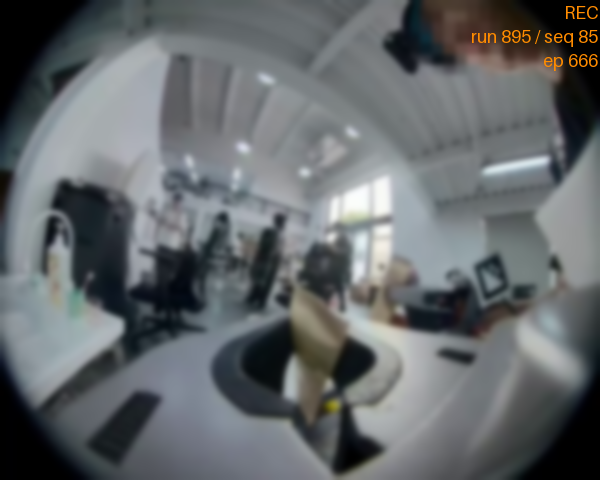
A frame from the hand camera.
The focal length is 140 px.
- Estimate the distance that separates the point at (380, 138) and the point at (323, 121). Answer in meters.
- 4.01m
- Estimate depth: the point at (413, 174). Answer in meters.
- 1.72m
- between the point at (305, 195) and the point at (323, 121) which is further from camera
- the point at (305, 195)
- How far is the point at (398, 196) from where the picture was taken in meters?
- 3.55m
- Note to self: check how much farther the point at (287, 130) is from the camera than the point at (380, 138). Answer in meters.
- 3.40m
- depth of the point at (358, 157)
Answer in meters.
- 4.74m
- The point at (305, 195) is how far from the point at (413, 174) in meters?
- 5.52m
